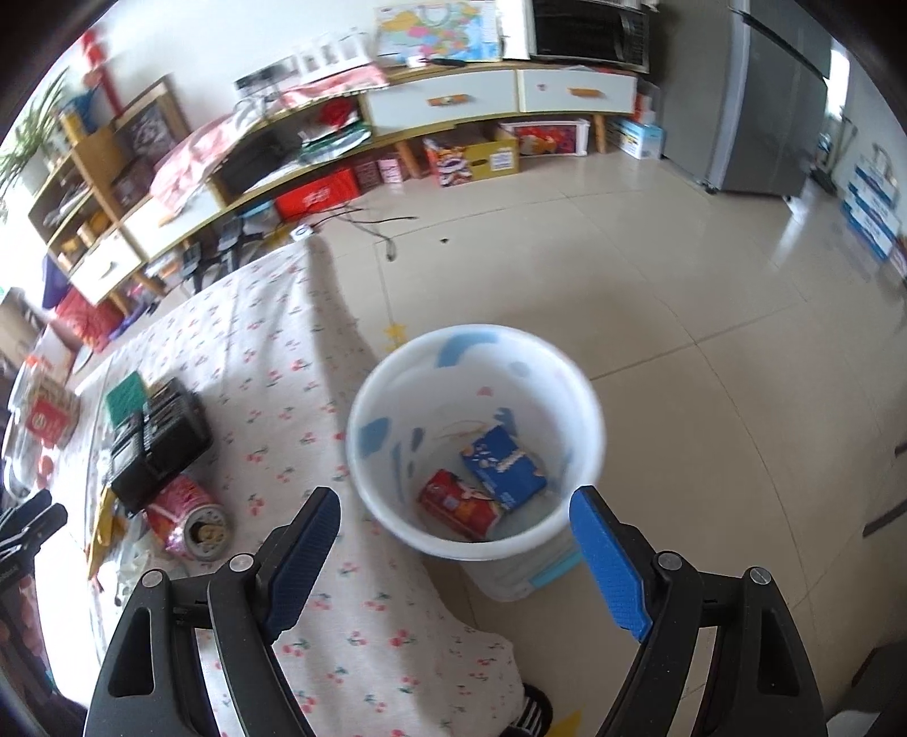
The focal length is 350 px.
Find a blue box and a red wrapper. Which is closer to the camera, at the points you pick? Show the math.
Blue box: pixel (496, 459), depth ≈ 39.2 cm
Red wrapper: pixel (470, 513), depth ≈ 33.6 cm
Depths: 33.6 < 39.2
Answer: red wrapper
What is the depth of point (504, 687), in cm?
24.1
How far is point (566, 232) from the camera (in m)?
0.800
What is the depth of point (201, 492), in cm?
19.9
